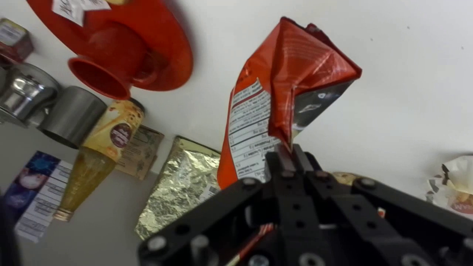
If a cord tied at the lens exactly reached the bottle seen at (x=112, y=133), would it be too short for the packet seen at (x=298, y=73)?
A: yes
B: no
B
Suppose a detector swapped the horizontal pixel positions of the packet seen at (x=298, y=73) and the bottle seen at (x=112, y=133), with x growing rightward. Would the x-value it gives the bottle seen at (x=112, y=133) be too large or too small?
A: too small
B: too large
B
Sweeping the packet seen at (x=298, y=73) farther from the bottle seen at (x=112, y=133): fingers go on which side of the packet seen at (x=298, y=73), right or left, in the camera view?
A: left
B: right
A
Sweeping your gaze up the frame from its lower edge, which would you notice first, the mug seen at (x=105, y=68) or the bottle seen at (x=112, y=133)?
A: the bottle
B: the mug
A
If this photo were converted to a disparity image with closer points shown lighter, which would be lighter, the mug seen at (x=105, y=68) or the packet seen at (x=298, y=73)?
A: the mug
B: the packet
B
If the camera fired its flash, would the bottle seen at (x=112, y=133) catch more of that light than the mug seen at (x=105, y=68)?
A: yes
B: no
B
